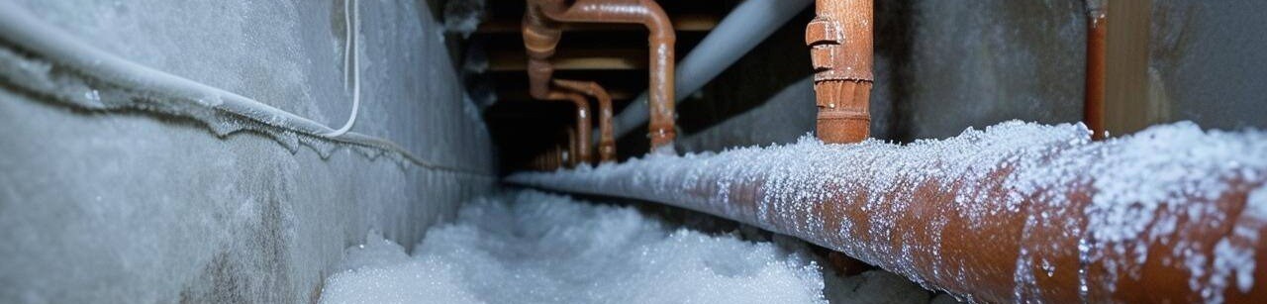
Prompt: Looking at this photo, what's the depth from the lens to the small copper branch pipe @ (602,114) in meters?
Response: around 2.73 meters

